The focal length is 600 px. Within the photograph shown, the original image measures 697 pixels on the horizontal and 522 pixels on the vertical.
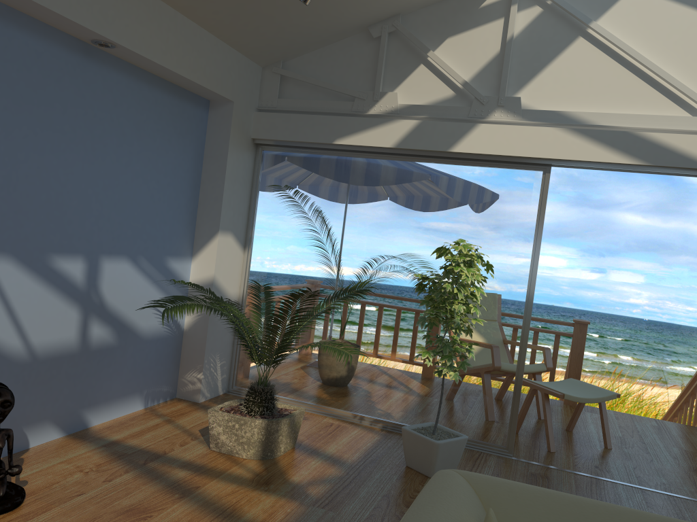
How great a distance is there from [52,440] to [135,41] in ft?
7.44

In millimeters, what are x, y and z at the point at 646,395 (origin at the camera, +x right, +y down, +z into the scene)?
(4797, 2172, 9702)

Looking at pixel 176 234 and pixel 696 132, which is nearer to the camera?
pixel 696 132

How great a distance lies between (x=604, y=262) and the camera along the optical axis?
32.6 ft

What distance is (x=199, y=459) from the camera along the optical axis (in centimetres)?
336

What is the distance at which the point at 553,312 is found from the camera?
33.4ft

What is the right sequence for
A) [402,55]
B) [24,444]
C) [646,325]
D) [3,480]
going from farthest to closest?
[646,325]
[402,55]
[24,444]
[3,480]

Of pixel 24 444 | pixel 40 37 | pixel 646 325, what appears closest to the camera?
pixel 40 37

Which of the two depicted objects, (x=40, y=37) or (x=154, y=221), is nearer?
(x=40, y=37)

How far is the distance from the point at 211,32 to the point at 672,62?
2.93 metres

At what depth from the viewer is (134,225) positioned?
12.4 ft

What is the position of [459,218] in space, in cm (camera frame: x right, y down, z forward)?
(78, -30, 421)

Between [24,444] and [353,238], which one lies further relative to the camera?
[353,238]

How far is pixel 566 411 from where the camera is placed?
5.52 metres

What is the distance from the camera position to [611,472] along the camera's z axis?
158 inches

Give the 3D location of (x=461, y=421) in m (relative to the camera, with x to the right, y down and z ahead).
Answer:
(0.79, 1.11, 4.20)

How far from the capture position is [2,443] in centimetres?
261

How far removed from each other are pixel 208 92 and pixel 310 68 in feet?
2.80

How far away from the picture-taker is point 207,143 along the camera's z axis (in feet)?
14.4

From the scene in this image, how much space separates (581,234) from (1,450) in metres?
9.26

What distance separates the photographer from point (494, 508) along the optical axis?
1.74 metres

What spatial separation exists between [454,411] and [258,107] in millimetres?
2692

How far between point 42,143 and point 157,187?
957mm
